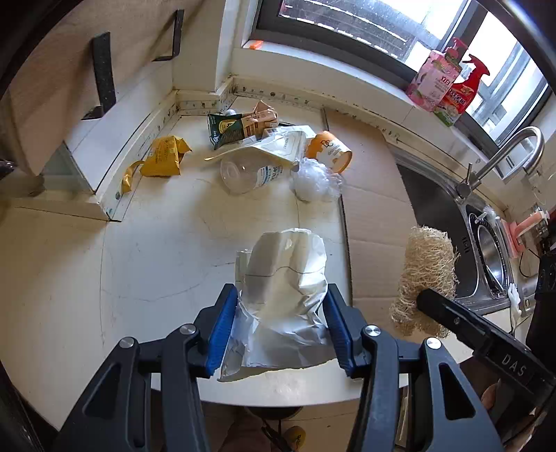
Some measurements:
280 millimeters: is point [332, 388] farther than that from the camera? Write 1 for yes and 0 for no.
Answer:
0
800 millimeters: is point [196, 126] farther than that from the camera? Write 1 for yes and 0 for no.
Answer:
0
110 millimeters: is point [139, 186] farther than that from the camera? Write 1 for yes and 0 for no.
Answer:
1
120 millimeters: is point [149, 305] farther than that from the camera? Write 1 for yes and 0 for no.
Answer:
1
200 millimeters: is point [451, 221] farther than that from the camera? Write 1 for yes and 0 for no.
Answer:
1
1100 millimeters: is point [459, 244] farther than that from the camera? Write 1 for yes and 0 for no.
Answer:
0
